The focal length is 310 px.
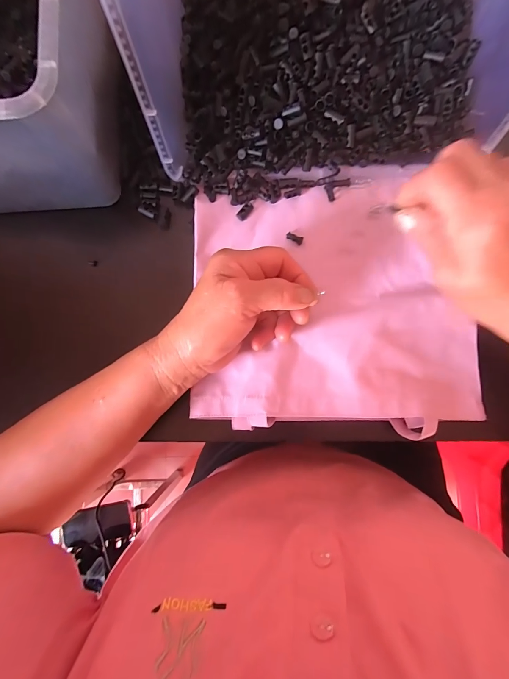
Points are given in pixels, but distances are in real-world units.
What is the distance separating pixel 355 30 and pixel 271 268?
238 mm

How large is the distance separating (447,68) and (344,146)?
0.354 feet

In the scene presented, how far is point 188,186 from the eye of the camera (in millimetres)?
304

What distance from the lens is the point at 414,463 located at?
41.8 centimetres

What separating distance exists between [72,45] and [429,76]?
0.29 meters

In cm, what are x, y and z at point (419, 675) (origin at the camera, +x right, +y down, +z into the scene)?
(8.0, 16.2, 15.0)

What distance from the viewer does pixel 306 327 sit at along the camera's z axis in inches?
10.99

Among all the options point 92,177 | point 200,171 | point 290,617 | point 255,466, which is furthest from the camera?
point 255,466

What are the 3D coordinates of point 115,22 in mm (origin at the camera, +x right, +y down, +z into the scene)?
(-86, -196, 193)

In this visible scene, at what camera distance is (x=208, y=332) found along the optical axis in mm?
214

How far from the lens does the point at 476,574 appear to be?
0.20 meters

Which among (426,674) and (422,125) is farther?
(422,125)

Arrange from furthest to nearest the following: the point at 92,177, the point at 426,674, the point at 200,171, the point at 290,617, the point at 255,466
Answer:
the point at 255,466 → the point at 200,171 → the point at 92,177 → the point at 290,617 → the point at 426,674

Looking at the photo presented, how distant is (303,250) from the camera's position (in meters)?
0.30

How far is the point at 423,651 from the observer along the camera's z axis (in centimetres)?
15.9

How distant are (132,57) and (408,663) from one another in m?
0.39

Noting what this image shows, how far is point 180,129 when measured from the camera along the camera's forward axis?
303 mm

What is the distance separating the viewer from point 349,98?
0.28m

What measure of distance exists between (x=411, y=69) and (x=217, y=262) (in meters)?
0.26

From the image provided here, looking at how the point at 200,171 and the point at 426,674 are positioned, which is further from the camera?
the point at 200,171

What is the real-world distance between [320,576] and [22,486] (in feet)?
0.72

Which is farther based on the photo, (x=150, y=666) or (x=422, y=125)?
(x=422, y=125)

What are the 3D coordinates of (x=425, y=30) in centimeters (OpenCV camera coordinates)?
(15.3, -27.7, 27.9)
